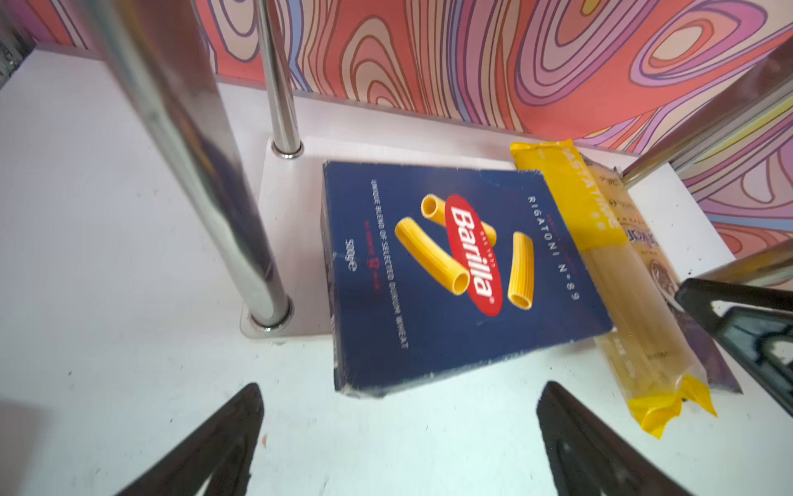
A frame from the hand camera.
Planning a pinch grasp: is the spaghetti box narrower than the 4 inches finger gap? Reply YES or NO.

NO

